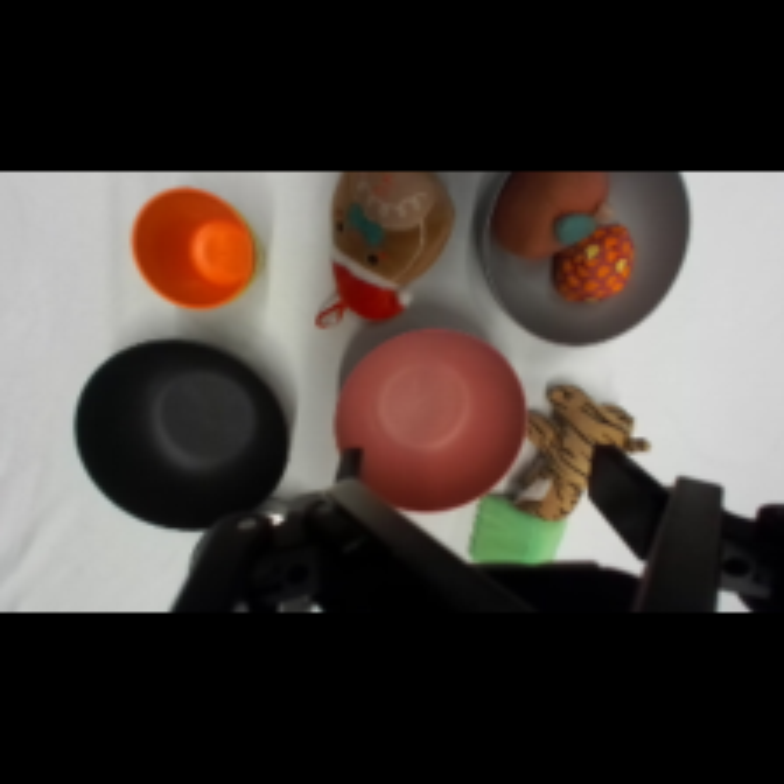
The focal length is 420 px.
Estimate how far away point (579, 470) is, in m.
0.40
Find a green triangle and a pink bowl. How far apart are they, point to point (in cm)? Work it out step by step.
Green triangle: at (516, 530), depth ≈ 44.3 cm
Pink bowl: at (432, 418), depth ≈ 44.0 cm
Gap across the image ≈ 14.7 cm
Depth gap = 44.3 - 44.0 = 0.3 cm
Total distance = √(gap across the image² + depth gap²) = √(14.7² + 0.3²) = 14.7 cm
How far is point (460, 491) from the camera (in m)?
0.41
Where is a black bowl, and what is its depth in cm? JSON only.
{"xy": [180, 432], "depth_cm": 41.9}
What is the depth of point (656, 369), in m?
0.45
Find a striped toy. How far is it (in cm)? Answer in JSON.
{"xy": [575, 453], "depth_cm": 40.2}
